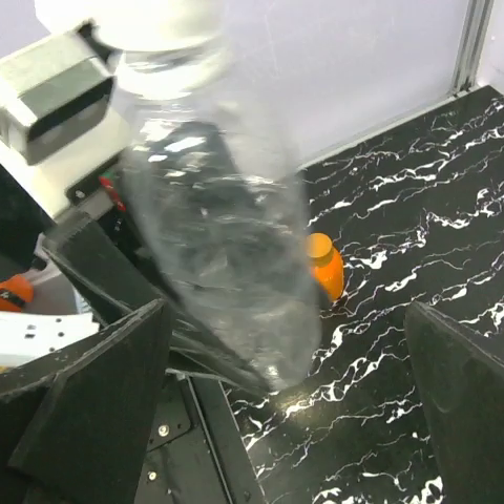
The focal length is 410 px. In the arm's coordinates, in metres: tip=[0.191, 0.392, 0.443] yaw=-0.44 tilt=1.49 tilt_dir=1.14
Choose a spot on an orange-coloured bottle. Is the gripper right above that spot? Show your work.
Orange-coloured bottle: at (329, 267)
Where the gripper would land: (341, 476)
Offset right in the picture ~ 0.005 m, ignoring height (the point only appears left of the landing spot because of the viewpoint)
Offset up in the picture ~ 0.232 m
Picture right, in the arm's axes = (cos(yaw), sin(yaw)) = (cos(-0.44), sin(-0.44)) = (0.905, -0.426)
Picture up, in the arm's axes = (-sin(yaw), cos(yaw)) = (0.426, 0.905)
Move = offset right * picture right + offset up * picture up = 0.005 * (0.905, -0.426) + 0.232 * (0.426, 0.905) = (0.103, 0.208) m
New position = tip + move = (0.191, 0.392) + (0.103, 0.208) = (0.294, 0.600) m
Distance to move = sqrt(0.103**2 + 0.208**2) = 0.232 m
Lined up (within 0.02 m)? 0.232 >= 0.02, so no
